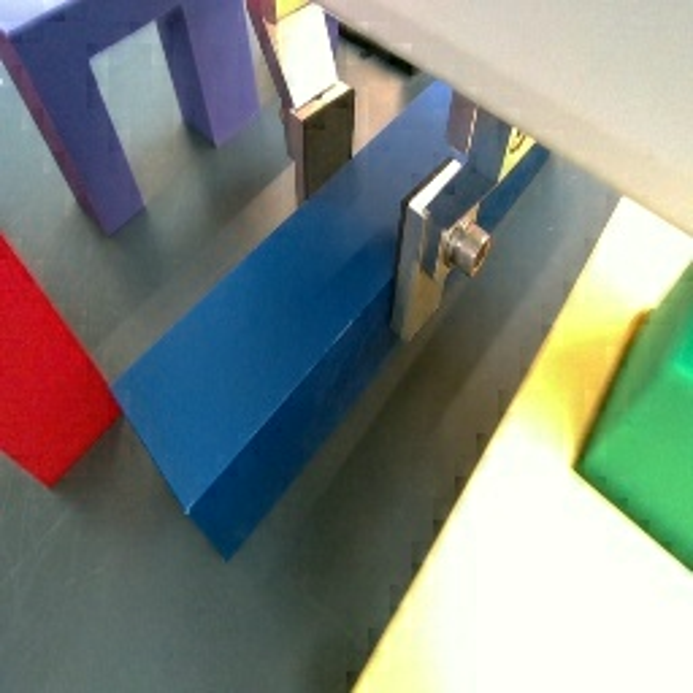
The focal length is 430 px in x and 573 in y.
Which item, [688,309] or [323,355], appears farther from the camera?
[323,355]

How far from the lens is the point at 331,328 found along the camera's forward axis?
0.430 feet

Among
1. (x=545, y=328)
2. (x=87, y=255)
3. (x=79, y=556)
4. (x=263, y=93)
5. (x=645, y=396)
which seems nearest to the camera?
(x=645, y=396)

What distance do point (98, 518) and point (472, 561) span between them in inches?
4.52

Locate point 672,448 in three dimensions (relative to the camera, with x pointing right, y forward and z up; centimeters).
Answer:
(5.0, 6.3, -1.1)

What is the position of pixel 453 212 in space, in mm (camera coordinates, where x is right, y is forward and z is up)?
(32, 118, 29)

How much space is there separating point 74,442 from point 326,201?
0.104 m

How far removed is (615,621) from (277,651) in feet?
0.270

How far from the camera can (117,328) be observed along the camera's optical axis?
162 millimetres

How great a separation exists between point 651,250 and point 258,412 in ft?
0.343

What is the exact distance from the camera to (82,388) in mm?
132

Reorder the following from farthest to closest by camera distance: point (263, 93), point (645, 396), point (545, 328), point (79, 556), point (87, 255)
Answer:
point (263, 93)
point (87, 255)
point (545, 328)
point (79, 556)
point (645, 396)

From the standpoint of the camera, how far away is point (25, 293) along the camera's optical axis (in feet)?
0.349

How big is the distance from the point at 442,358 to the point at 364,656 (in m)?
0.078

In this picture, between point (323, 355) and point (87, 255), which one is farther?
point (87, 255)

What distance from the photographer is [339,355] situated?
136mm

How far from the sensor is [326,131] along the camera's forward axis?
0.500 feet

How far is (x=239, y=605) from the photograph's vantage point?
11.9 centimetres

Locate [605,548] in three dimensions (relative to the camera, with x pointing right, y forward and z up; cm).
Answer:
(4.6, 7.2, -2.6)

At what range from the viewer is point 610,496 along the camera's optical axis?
0.078 m

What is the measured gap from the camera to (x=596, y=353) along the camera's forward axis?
0.089 m

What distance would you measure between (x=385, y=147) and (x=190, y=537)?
126 millimetres

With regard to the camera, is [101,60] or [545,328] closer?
[545,328]
